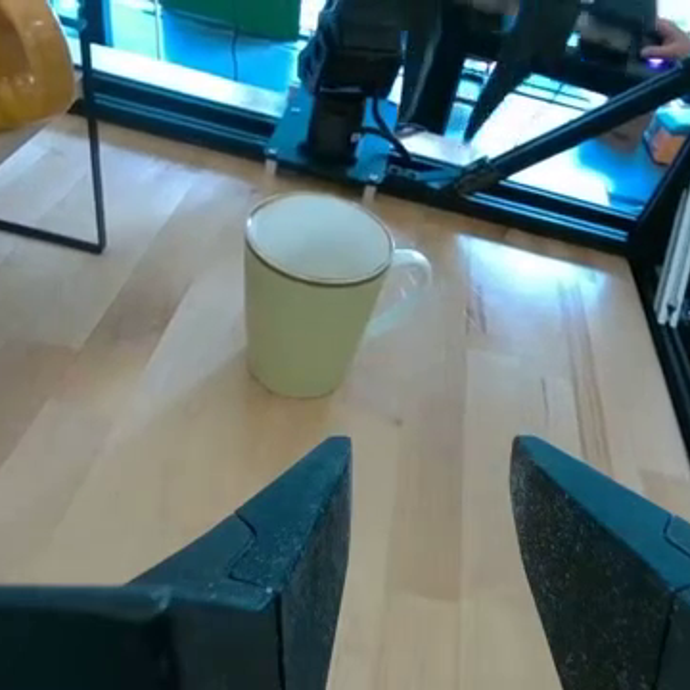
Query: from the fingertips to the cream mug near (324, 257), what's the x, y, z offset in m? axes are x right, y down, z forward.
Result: (-0.038, -0.075, 0.263)
